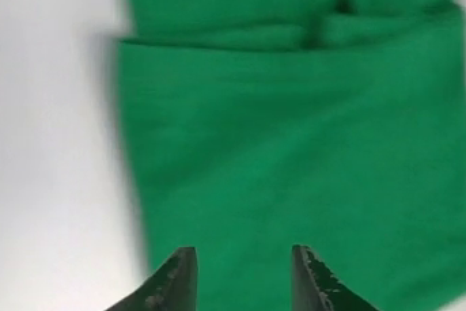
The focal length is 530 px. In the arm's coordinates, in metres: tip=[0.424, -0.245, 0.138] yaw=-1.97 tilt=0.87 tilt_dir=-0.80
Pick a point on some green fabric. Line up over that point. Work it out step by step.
Green fabric: pixel (292, 90)
Spot straight below the gripper: (136, 210)
Offset right in the picture ≈ 0.082 m
Offset up in the picture ≈ 0.060 m
Picture right, in the arm's axes = (cos(yaw), sin(yaw)) = (cos(-1.97), sin(-1.97)) = (-0.389, -0.921)
Picture up, in the arm's axes = (-sin(yaw), cos(yaw)) = (0.921, -0.389)
Move = offset right * picture right + offset up * picture up = 0.082 * (-0.389, -0.921) + 0.060 * (0.921, -0.389) = (0.023, -0.099) m
New position = tip + move = (0.424, -0.245) + (0.023, -0.099) = (0.447, -0.344) m
Distance to move = sqrt(0.023^2 + (-0.099)^2) = 0.102 m
Lined up already (within 0.02 m)? 0.102 >= 0.02, so no
